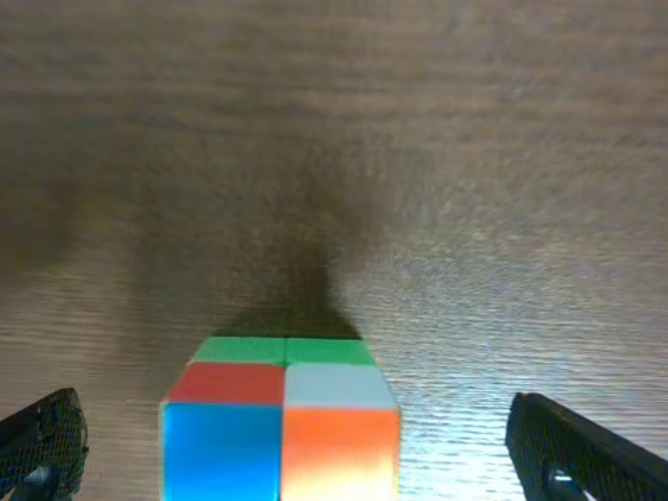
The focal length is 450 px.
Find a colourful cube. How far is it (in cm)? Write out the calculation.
Location: (281, 412)
Opposite edges: (162, 418), (400, 418)
Apparent span = 400 − 162 = 238 px
Actual span ≈ 4.9 cm
Distance = focal length × actual span / apparent span = 450 × 4.9 / 238 = 9.3 cm
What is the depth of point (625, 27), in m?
0.134
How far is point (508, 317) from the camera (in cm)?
14.2
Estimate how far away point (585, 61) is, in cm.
13.5
